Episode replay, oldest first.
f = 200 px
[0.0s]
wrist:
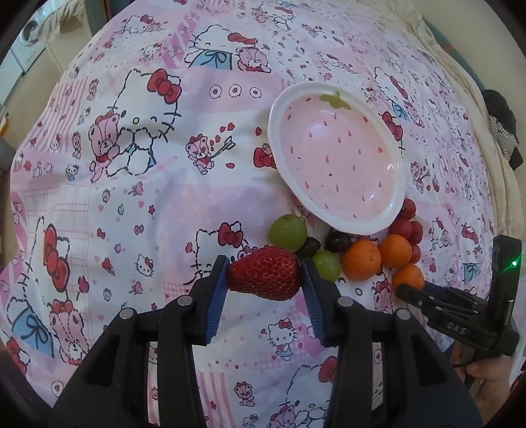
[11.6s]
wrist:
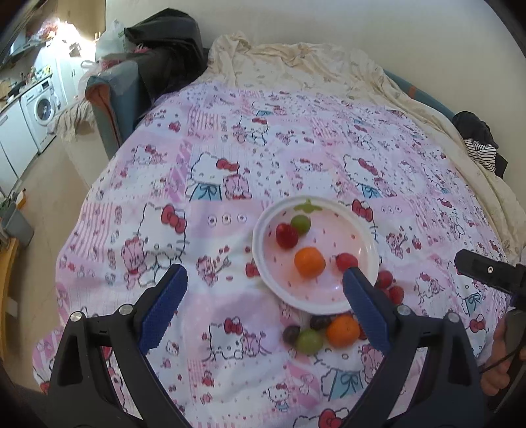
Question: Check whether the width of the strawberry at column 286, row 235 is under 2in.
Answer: Yes.

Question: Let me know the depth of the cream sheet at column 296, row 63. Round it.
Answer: Approximately 42in.

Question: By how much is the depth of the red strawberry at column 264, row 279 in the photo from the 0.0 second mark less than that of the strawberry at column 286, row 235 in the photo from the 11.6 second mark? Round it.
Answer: 7in.

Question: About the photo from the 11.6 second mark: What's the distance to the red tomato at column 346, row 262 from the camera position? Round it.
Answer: Approximately 11in.

